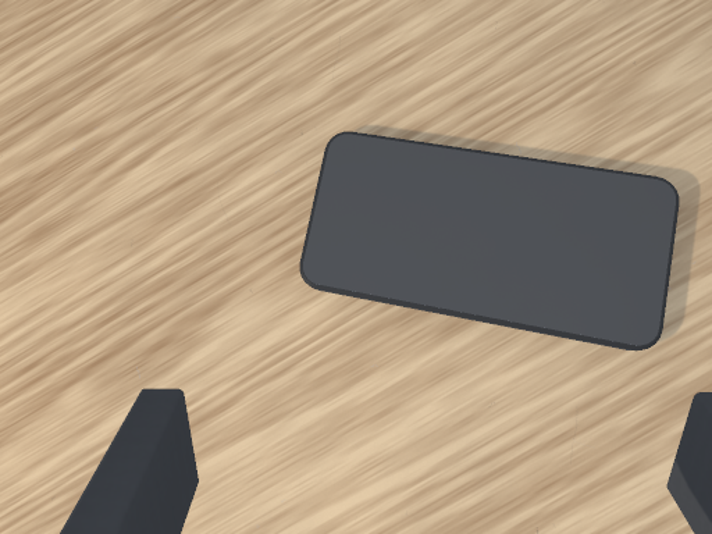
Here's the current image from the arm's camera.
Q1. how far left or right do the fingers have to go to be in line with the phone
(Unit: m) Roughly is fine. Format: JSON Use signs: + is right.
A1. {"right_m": 0.04}

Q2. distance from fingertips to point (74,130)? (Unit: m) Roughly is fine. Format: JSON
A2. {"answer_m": 0.27}

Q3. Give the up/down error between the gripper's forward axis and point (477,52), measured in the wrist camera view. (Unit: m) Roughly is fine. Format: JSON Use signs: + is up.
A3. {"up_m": 0.04}

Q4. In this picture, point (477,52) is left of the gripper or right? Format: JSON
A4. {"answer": "right"}

